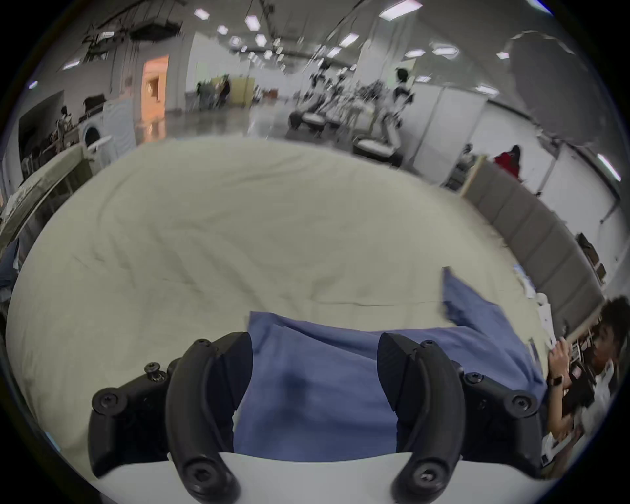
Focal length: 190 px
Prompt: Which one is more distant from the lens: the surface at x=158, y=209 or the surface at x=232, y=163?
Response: the surface at x=232, y=163

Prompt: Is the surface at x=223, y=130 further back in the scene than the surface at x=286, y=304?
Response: yes

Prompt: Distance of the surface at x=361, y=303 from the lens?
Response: 24.1 cm

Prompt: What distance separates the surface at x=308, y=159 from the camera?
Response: 59.4 cm

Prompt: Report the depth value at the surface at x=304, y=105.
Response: 280.6 cm

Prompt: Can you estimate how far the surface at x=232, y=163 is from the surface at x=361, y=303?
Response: 49.4 cm

